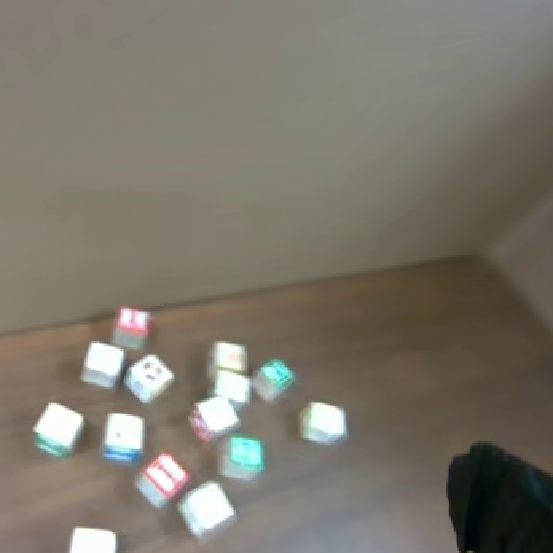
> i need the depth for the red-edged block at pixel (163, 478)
17.7 inches.
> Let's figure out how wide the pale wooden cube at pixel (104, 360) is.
1.4 inches.
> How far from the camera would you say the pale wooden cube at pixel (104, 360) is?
19.9 inches.
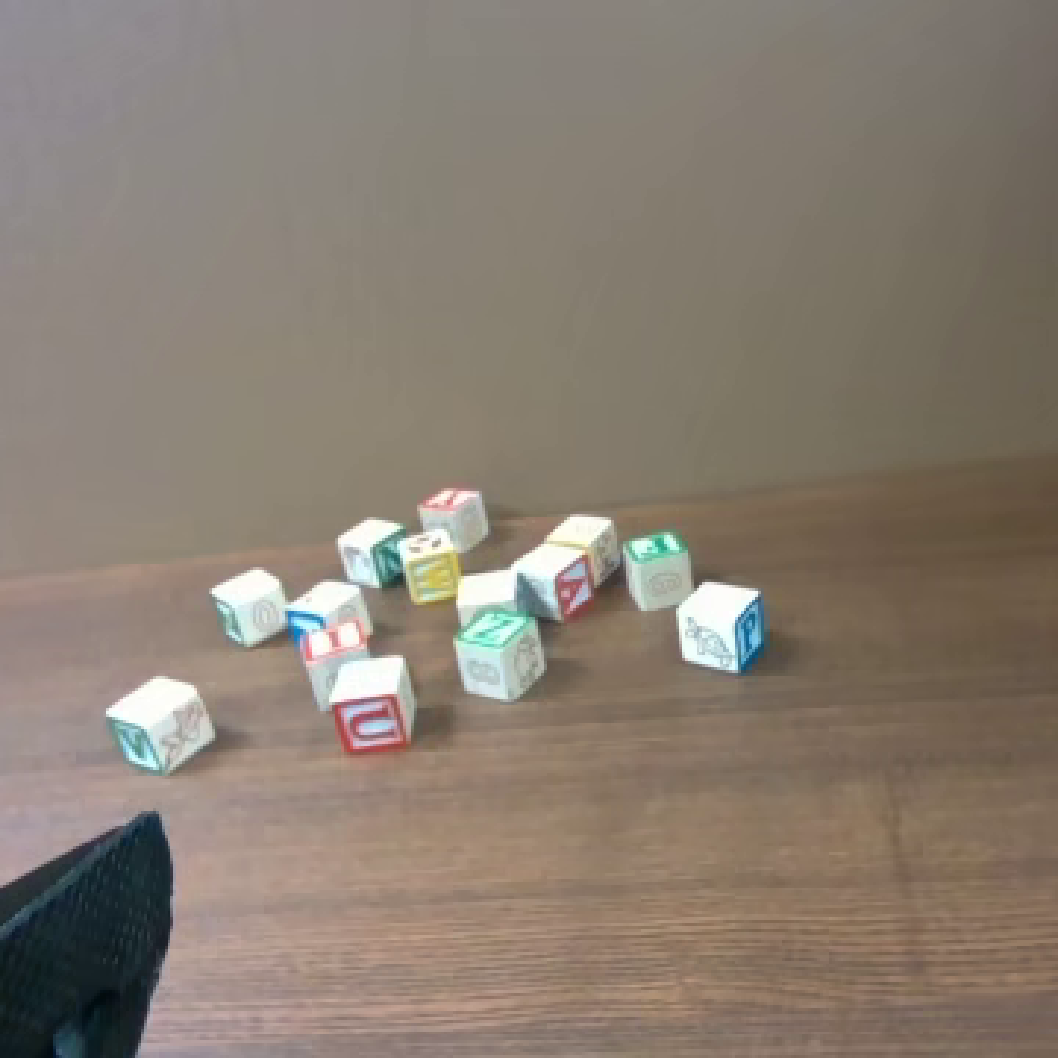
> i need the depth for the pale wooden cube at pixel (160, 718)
17.1 inches.
